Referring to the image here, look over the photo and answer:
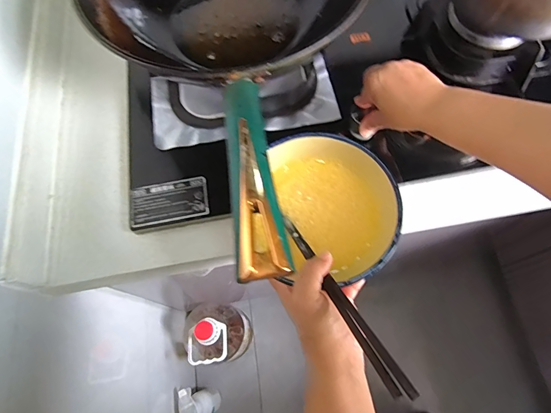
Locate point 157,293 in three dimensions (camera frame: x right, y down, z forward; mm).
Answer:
(-302, 224, 970)

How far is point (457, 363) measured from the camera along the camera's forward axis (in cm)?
119.8

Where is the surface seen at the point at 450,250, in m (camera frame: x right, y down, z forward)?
(0.599, 0.148, 1.231)

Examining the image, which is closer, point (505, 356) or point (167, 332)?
point (167, 332)

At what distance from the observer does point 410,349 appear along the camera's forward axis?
1.262m

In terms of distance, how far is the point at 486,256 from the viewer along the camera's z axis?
1.172m

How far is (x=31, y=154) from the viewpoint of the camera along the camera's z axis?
0.513 metres

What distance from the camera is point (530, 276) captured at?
1092 mm

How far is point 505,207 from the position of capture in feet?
1.766

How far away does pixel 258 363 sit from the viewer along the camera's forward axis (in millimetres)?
1277

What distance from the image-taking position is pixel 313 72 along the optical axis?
55.3 cm

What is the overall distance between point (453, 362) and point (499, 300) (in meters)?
0.255

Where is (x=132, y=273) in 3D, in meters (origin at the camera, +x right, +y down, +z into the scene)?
(-0.189, 0.088, 0.499)

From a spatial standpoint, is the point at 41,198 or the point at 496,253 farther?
the point at 496,253

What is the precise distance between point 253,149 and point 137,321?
2.178 ft

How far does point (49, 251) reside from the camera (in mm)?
502

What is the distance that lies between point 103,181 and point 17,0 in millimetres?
307

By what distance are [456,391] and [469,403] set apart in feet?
0.150

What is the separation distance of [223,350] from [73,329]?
0.407m

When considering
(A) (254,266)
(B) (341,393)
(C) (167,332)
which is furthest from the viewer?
(C) (167,332)

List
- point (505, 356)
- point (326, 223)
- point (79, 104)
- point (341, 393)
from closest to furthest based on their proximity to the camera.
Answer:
point (341, 393), point (326, 223), point (79, 104), point (505, 356)

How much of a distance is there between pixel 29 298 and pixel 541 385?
51.41 inches
